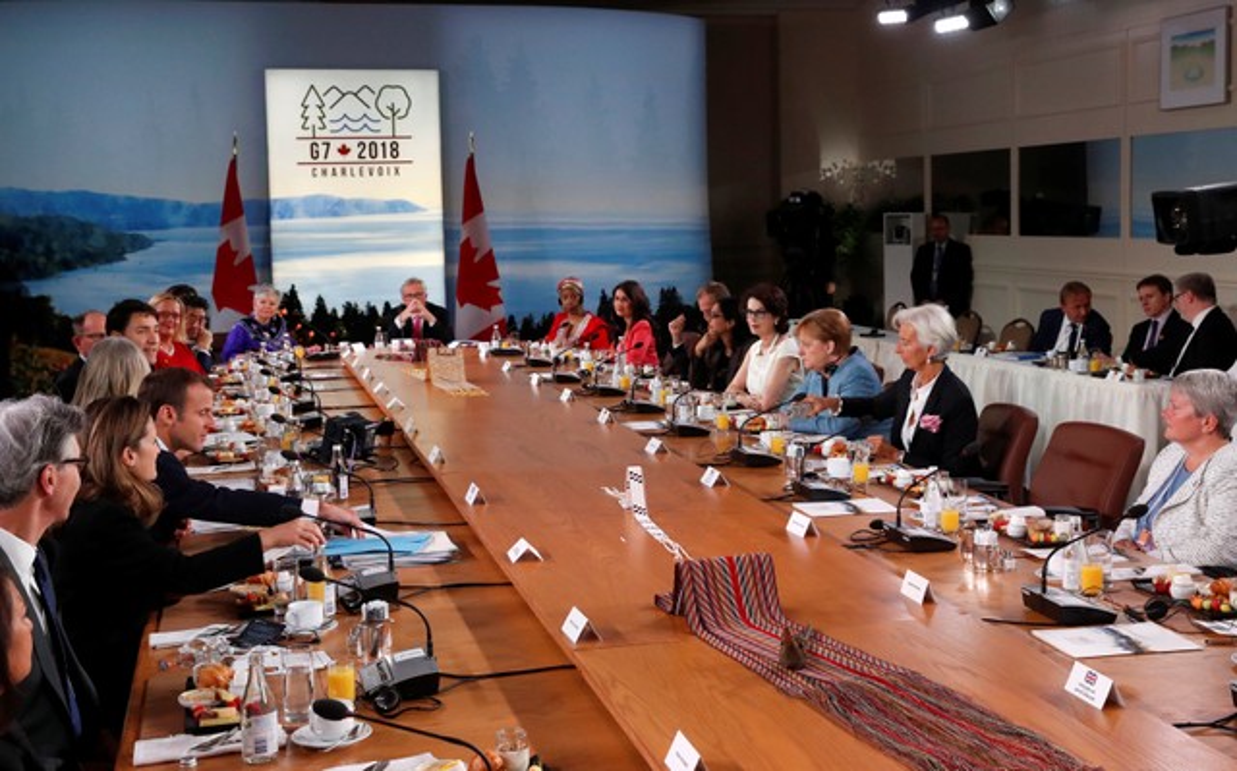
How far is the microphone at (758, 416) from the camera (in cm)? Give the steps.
Edges: (795, 394), (767, 467)
Real size across the view ≈ 26.5 cm
Apparent size = √((795 - 767)² + (467 - 394)²) = 78 px
Focal length ≈ 1480 px
Distance from the camera = focal length × real size / apparent size = 1480 × 26.5 / 78 = 502.8 cm
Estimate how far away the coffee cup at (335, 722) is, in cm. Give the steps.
Edges: (310, 723), (355, 723)
Real size across the view ≈ 7.6 cm
Apparent size = 355 - 310 = 45 px
Distance from the camera = focal length × real size / apparent size = 1480 × 7.6 / 45 = 250.0 cm
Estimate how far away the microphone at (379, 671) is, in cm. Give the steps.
Edges: (371, 573), (406, 703)
Real size across the view ≈ 24.8 cm
Apparent size = √((406 - 371)² + (703 - 573)²) = 135 px
Distance from the camera = focal length × real size / apparent size = 1480 × 24.8 / 135 = 271.9 cm
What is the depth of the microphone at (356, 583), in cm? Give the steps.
Edges: (301, 559), (394, 603)
Real size across the view ≈ 23.5 cm
Apparent size = √((394 - 301)² + (603 - 559)²) = 103 px
Distance from the camera = focal length × real size / apparent size = 1480 × 23.5 / 103 = 337.7 cm
